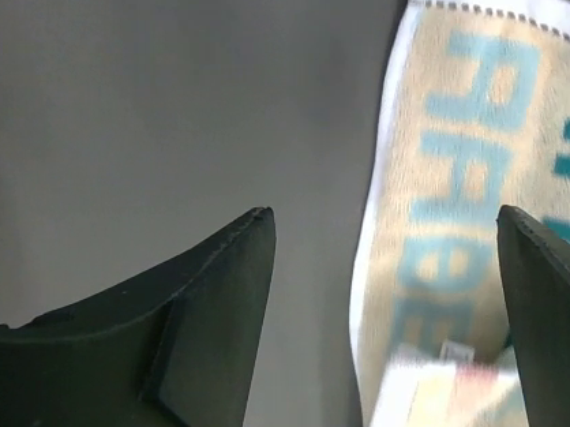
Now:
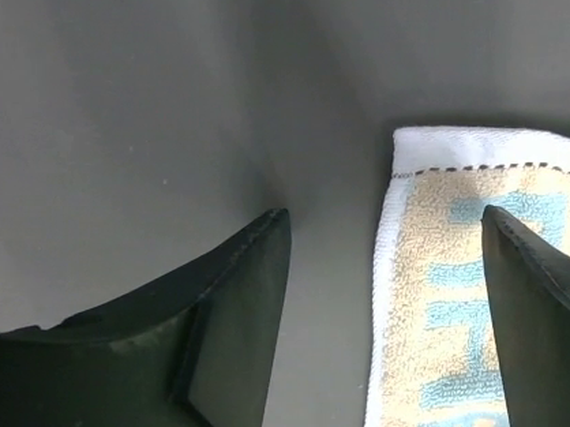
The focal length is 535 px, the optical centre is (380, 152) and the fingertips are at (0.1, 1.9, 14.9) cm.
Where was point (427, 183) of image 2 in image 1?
[433, 15]
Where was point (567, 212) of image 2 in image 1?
[538, 65]
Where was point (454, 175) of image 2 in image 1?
[454, 11]
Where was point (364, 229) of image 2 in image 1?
[380, 47]
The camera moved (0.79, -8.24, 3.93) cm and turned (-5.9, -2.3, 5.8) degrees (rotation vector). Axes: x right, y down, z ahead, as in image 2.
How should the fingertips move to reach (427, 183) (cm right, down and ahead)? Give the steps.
In image 1: (433, 15)
Lens distortion: small
With the camera's turn undone = (433, 15) rotated by (5.9, 2.3, -5.8) degrees = (439, -52)
Disparity in y = -52 - 183 = -235 px
Pixels from centre = -52 - 152 = -204 px
Depth = (focal length * move down - pixels from centre * move ahead) / disparity = (535 * (-8.24) - (-204) * 3.93) / (-235) = (-4408.4 - (-801.72)) / (-235) = -3606.68 / (-235) = 15.3 cm
Right of the camera = (x - centre x) * depth / focal length = (427 - 380) * 15.3 / 535 = 1.3 cm
Down from the camera = (y - centre y) * depth / focal length = (183 - 152) * 15.3 / 535 = 0.9 cm
From the fingertips = (right, down, depth) - fingertips = (1.3, 0.9, 15.3) - (0.1, 1.9, 14.9) = (1.2, -1.0, 0.4) cm
Between the fingers? maybe
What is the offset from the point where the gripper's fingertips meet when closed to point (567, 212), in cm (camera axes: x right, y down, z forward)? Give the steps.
In image 1: (538, 65)
Lens distortion: small
With the camera's turn undone = (538, 65) rotated by (5.9, 2.3, -5.8) degrees = (553, -12)
Disparity in y = -12 - 212 = -224 px
Pixels from centre = -12 - 152 = -164 px
Depth = (focal length * move down - pixels from centre * move ahead) / disparity = (535 * (-8.24) - (-164) * 3.93) / (-224) = (-4408.4 - (-644.52)) / (-224) = -3763.88 / (-224) = 16.8 cm
Right of the camera = (x - centre x) * depth / focal length = (567 - 380) * 16.8 / 535 = 5.9 cm
Down from the camera = (y - centre y) * depth / focal length = (212 - 152) * 16.8 / 535 = 1.9 cm
From the fingertips = (right, down, depth) - fingertips = (5.9, 1.9, 16.8) - (0.1, 1.9, 14.9) = (5.8, 0.0, 1.9) cm
Between the fingers? no
